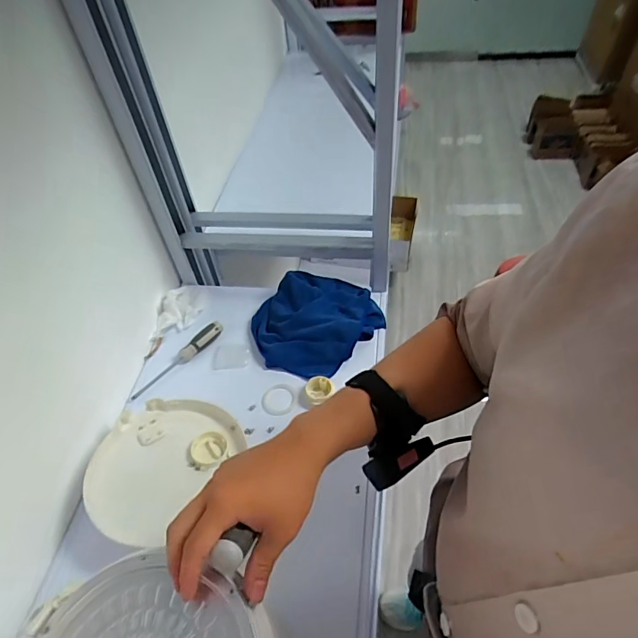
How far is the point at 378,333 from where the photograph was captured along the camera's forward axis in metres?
0.803

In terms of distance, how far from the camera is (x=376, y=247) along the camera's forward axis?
83.7 centimetres

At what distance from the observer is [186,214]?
87.0cm

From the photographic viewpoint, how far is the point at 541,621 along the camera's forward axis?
255mm

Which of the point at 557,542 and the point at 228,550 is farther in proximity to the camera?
the point at 228,550

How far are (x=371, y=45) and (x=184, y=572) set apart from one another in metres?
2.026

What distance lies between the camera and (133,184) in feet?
2.464

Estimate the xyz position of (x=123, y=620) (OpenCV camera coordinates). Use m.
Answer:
(-0.160, 0.246, 0.367)

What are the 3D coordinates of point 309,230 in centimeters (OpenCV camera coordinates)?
(-1.7, -16.5, 85.0)

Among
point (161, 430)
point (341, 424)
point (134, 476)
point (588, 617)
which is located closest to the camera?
point (588, 617)

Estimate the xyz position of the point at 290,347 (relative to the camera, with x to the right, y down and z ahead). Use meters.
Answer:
(-0.049, 0.048, 0.761)

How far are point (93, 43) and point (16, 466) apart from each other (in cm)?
61.4

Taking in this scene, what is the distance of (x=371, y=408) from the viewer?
422 millimetres

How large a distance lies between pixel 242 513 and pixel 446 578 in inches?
6.77

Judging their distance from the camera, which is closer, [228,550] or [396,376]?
[228,550]

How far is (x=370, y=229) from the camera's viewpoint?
0.836 meters

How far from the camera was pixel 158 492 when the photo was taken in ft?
1.921

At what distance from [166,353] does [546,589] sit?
69.1 cm

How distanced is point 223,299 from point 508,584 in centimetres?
69.7

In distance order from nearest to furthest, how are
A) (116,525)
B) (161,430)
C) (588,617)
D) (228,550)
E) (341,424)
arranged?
(588,617) → (228,550) → (341,424) → (116,525) → (161,430)

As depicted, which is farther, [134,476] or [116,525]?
[134,476]

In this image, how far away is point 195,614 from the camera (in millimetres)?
364

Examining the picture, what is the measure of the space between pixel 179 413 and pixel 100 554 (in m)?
0.203
